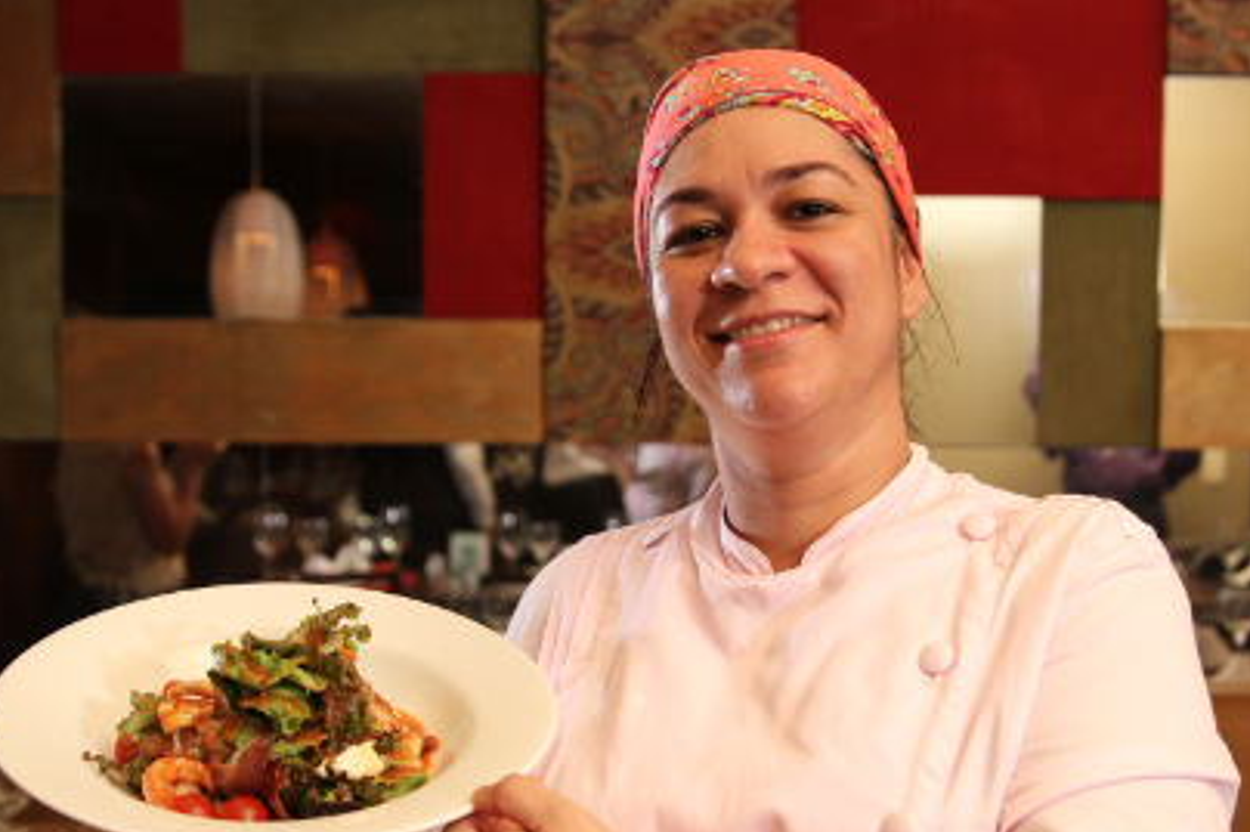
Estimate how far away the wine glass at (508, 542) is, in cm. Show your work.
Opposite edges: (508, 512), (508, 581)
Real size ≈ 17.5 cm
Size in the image = 581 - 512 = 69 px
Focal length ≈ 1440 px
Distance from the camera = focal length × real size / size in the image = 1440 × 17.5 / 69 = 365.2 cm
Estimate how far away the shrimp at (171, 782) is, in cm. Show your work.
Opposite edges: (140, 786), (209, 787)
Real size ≈ 4.9 cm
Size in the image = √((209 - 140)² + (787 - 786)²) = 69 px
Distance from the camera = focal length × real size / size in the image = 1440 × 4.9 / 69 = 102.3 cm
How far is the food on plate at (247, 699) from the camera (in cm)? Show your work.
Opposite edges: (88, 759), (439, 747)
Real size ≈ 25.9 cm
Size in the image = √((439 - 88)² + (759 - 747)²) = 351 px
Distance from the camera = focal length × real size / size in the image = 1440 × 25.9 / 351 = 106.3 cm
